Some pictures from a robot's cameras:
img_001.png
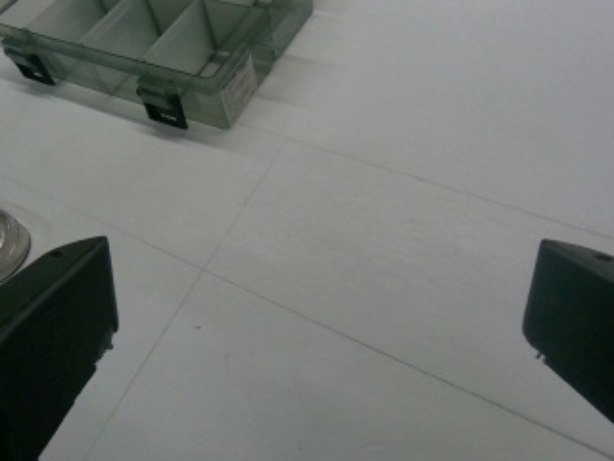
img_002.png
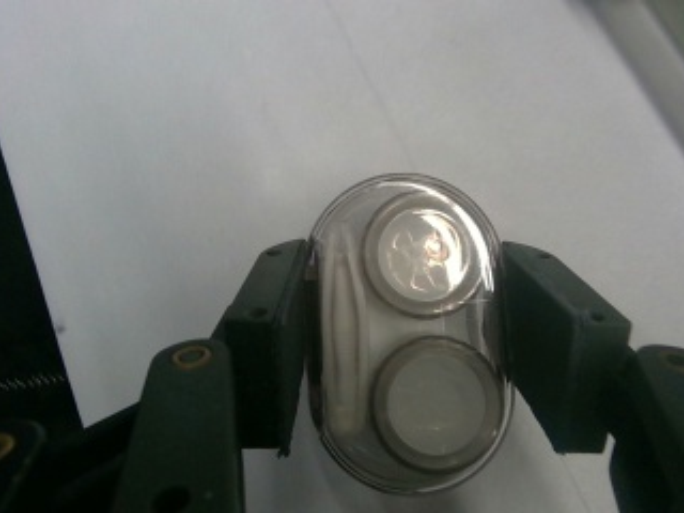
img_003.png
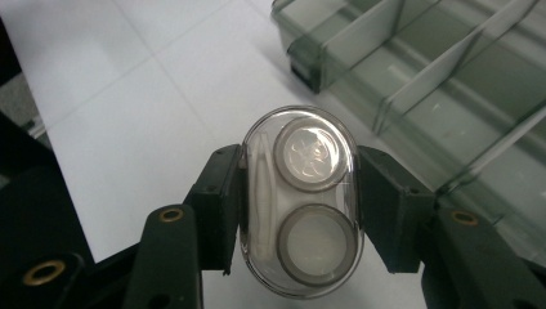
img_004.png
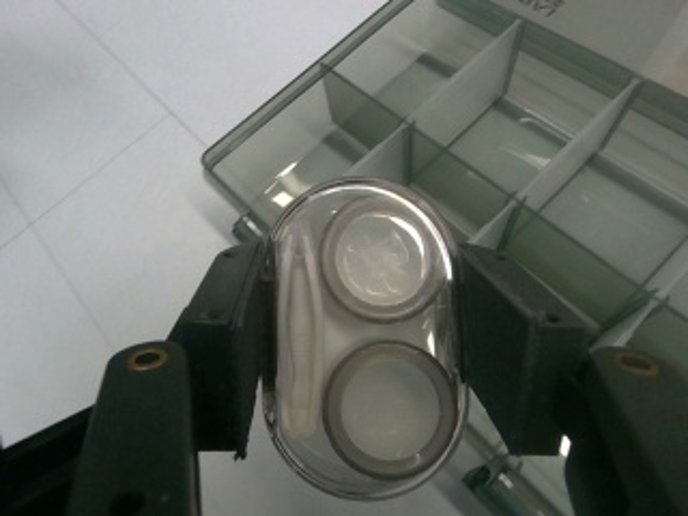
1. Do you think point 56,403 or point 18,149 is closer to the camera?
Point 56,403.
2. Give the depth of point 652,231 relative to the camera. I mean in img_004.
18.6 cm.
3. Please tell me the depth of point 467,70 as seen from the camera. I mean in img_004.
17.7 cm.
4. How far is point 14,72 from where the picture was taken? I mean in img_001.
29.9 cm.
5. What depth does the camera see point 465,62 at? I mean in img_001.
26.9 cm.
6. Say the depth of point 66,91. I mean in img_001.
28.3 cm.
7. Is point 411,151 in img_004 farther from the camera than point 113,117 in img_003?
Nope.
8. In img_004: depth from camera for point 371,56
22.5 cm.
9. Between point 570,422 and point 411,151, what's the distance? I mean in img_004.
13.1 cm.
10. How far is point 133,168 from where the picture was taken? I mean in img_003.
19.9 cm.
